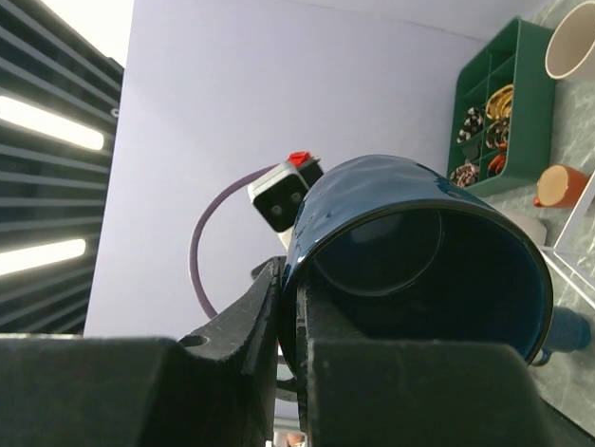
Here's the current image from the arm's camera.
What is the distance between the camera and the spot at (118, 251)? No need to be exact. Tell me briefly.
The distance between the lens and the spot at (118, 251) is 90 centimetres.

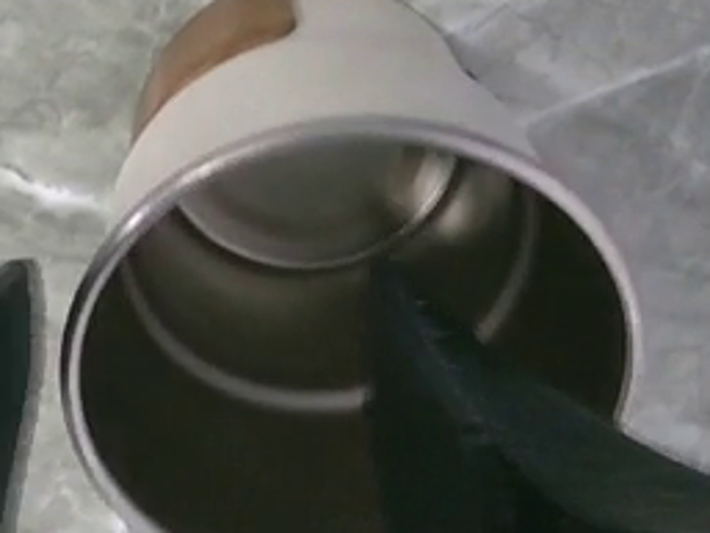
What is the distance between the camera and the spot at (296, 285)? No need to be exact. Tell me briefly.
The distance between the lens and the spot at (296, 285) is 22 centimetres.

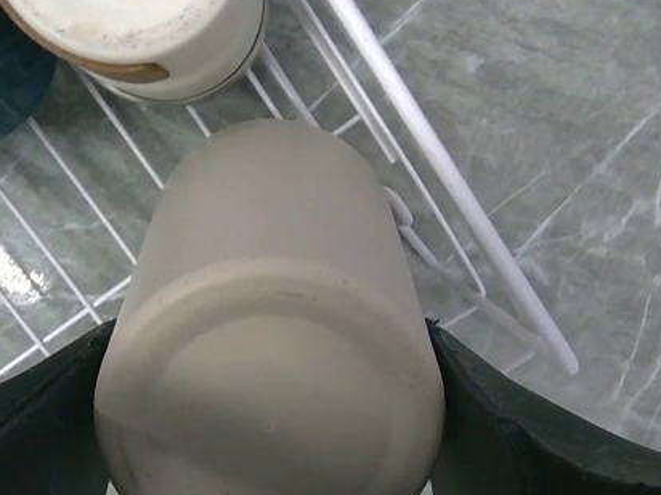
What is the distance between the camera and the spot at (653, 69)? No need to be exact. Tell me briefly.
The distance between the lens and the spot at (653, 69) is 30 centimetres.

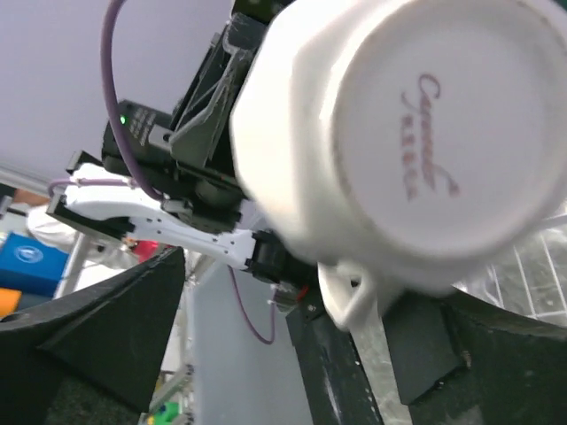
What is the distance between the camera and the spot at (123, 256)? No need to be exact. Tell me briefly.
The distance between the lens and the spot at (123, 256) is 149 centimetres.

